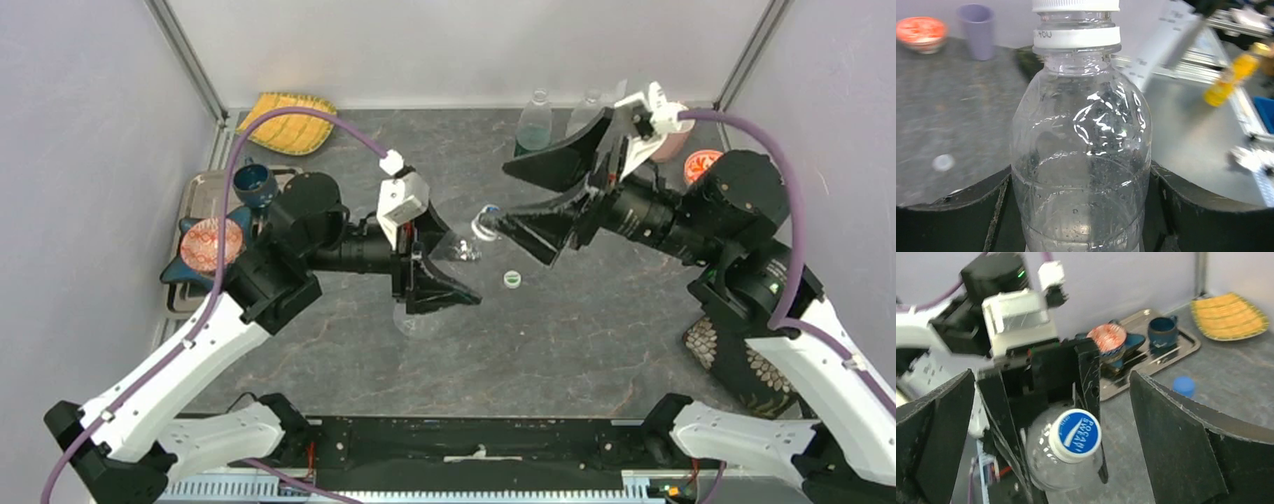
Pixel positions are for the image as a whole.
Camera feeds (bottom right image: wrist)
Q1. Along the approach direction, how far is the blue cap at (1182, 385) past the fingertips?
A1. Still 0.153 m.

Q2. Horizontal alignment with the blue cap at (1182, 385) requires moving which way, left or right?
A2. Confirmed: right.

